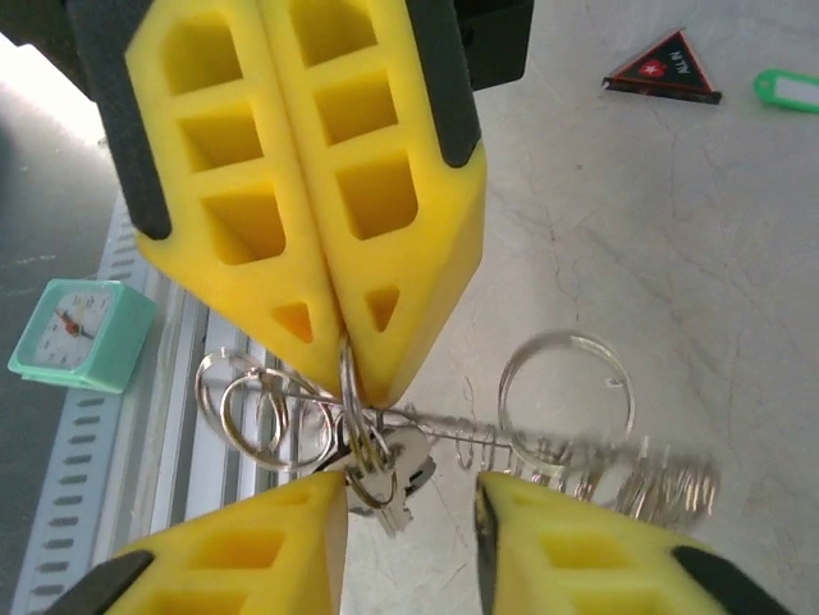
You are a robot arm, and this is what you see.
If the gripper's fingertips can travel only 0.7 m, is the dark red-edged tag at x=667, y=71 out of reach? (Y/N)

N

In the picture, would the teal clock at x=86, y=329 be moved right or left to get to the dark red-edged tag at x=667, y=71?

right

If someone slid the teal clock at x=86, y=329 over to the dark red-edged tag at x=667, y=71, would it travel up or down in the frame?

up

